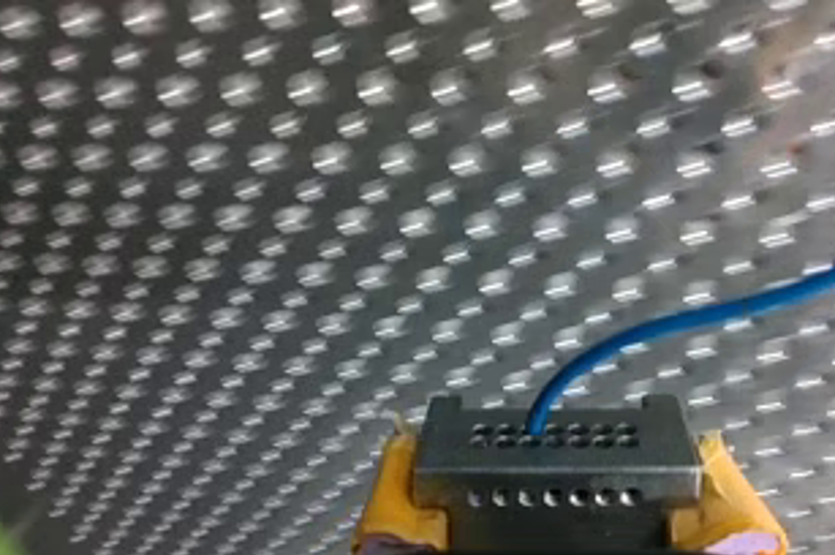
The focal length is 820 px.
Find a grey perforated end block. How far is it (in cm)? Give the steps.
Location: (545, 450)
Endpoints: (414, 473), (700, 473)
Span in the image = 700 - 414 = 286 px
Real span ≈ 4.5 cm
Depth = focal length * real span / span in the image = 820 * 4.5 / 286 = 12.9 cm
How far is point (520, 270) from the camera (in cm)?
23.8
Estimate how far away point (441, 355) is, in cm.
26.8
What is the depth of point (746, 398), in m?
0.250
